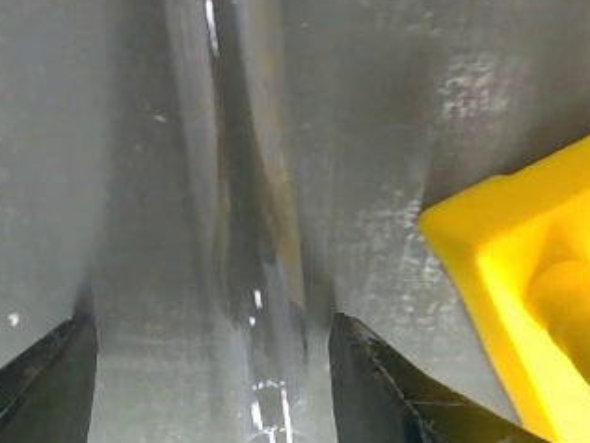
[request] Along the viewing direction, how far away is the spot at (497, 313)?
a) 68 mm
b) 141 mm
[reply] b
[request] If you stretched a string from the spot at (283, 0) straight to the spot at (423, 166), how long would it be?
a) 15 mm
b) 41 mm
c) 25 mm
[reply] b
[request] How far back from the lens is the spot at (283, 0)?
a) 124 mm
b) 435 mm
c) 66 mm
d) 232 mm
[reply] a
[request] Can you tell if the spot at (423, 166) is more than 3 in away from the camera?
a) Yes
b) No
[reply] a
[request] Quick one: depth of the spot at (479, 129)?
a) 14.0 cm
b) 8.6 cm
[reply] a
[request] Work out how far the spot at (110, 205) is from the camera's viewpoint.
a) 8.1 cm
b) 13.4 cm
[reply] b
